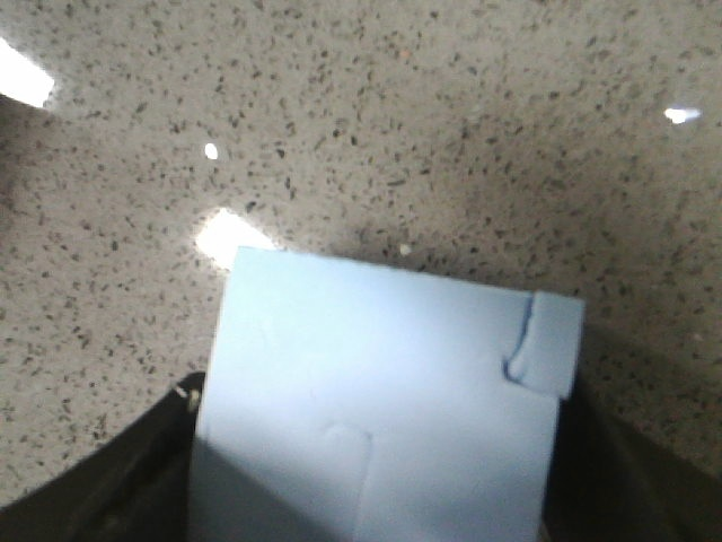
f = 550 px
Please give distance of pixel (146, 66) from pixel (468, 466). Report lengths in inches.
5.8 inches
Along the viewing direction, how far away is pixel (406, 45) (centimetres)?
15.5 centimetres
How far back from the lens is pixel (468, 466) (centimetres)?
8.1 centimetres
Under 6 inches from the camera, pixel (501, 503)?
yes
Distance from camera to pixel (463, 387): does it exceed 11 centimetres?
no
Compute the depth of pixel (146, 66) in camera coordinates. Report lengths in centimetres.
16.9 centimetres
